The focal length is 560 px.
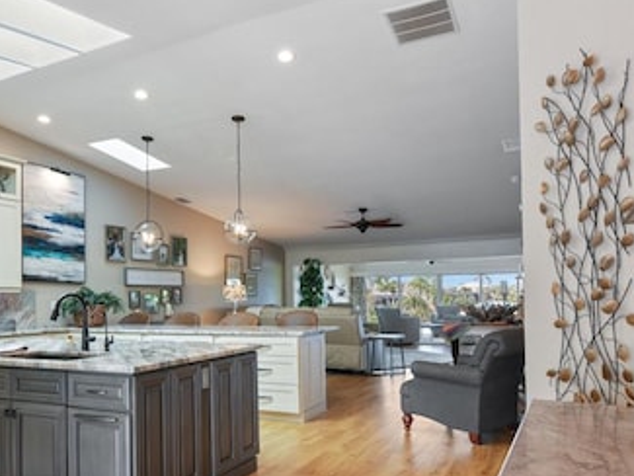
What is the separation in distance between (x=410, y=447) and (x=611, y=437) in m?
3.27

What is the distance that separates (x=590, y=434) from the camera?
140 cm

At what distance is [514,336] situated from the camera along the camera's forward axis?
4639 millimetres

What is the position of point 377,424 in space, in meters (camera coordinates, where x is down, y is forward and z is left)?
(1.76, 5.18, -0.55)

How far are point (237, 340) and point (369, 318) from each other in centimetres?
830

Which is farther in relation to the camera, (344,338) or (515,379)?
(344,338)

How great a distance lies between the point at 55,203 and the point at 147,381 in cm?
522

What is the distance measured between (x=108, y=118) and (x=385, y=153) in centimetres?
346

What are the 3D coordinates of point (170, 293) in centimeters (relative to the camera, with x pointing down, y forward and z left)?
(96, 922, 251)

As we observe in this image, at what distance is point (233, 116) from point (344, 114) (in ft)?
4.12

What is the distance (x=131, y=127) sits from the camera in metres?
6.78

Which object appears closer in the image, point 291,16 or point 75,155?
point 291,16

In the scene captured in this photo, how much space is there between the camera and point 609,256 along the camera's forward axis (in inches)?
82.9

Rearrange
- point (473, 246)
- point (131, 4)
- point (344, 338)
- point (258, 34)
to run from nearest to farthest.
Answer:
1. point (131, 4)
2. point (258, 34)
3. point (344, 338)
4. point (473, 246)

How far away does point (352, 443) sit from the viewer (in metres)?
4.50

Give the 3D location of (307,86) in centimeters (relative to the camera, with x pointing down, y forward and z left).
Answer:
(-151, 579, 13)

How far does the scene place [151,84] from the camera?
5730mm

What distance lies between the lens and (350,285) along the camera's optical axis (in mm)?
13607

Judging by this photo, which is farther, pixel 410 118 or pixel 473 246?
pixel 473 246

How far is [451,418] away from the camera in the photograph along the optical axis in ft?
15.2

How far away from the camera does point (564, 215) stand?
2.21 m

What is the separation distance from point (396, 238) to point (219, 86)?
6919 mm

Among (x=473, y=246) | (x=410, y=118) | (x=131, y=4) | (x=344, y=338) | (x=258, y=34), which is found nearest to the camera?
(x=131, y=4)
